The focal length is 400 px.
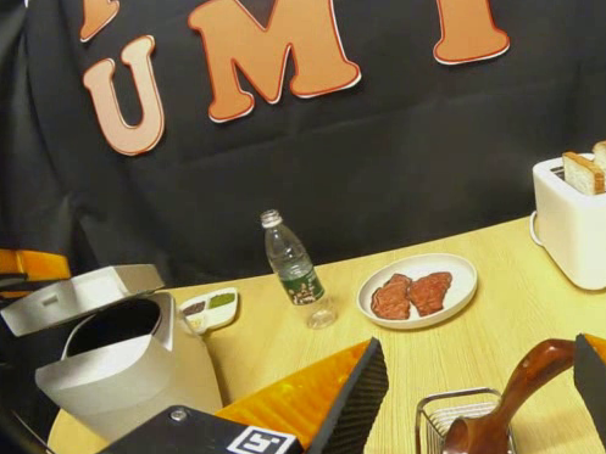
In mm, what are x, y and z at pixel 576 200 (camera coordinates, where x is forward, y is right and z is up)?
(384, 323, 30)

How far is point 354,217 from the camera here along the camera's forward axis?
0.891 metres

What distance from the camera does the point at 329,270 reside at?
2.766 feet

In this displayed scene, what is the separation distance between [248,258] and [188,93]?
18.88 inches

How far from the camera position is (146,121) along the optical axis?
3.064ft

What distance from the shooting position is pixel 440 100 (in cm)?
72.0

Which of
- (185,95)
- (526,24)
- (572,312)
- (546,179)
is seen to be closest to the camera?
(572,312)

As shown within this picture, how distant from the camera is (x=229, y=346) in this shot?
0.692m

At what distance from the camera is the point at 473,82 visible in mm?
683

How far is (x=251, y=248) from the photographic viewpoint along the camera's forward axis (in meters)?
1.008

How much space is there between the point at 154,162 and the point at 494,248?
2.796 feet

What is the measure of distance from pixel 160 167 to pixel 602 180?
3.189 ft

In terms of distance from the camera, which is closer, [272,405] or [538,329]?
[272,405]

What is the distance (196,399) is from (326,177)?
1.976 ft

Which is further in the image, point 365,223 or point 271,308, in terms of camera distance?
point 365,223

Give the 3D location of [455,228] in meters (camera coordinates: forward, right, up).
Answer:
(0.839, 0.344, -0.006)

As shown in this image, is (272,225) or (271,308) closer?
(272,225)

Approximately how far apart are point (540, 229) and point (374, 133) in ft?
1.333

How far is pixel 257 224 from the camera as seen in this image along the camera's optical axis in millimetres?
968

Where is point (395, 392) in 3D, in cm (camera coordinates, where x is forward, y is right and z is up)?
(44.1, 9.2, -23.5)

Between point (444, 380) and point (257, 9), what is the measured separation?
845 millimetres

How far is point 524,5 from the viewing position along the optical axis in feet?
1.890

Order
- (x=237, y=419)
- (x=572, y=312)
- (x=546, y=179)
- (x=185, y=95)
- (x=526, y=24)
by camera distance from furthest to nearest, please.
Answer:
1. (x=185, y=95)
2. (x=526, y=24)
3. (x=546, y=179)
4. (x=572, y=312)
5. (x=237, y=419)
